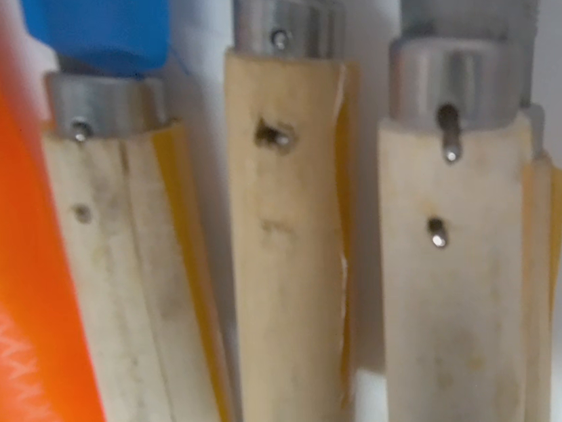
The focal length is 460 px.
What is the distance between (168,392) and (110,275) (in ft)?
0.075

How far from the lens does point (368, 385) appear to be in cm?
10.0

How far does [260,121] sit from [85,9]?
1.21 inches

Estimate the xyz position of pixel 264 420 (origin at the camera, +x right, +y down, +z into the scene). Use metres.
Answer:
(-0.002, 0.036, 0.088)

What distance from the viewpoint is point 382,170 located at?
6.2cm

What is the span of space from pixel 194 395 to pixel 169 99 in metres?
0.052

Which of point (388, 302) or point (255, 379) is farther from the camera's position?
point (255, 379)

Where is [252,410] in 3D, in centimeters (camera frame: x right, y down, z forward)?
(-0.4, 3.5, 9.0)

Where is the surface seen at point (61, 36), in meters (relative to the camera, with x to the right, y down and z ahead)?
(-0.032, -0.025, 0.083)

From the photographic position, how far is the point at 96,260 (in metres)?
0.089

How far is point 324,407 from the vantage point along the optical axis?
0.282 feet

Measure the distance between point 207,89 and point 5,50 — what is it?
0.111 feet

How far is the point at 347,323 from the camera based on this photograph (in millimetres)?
87

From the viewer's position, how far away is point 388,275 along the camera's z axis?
6.4cm

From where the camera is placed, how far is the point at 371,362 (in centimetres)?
9.8

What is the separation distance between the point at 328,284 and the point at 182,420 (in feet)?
0.128

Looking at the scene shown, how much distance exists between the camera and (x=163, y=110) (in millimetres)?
88

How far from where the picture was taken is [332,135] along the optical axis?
0.249ft

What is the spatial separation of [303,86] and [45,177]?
0.057 metres
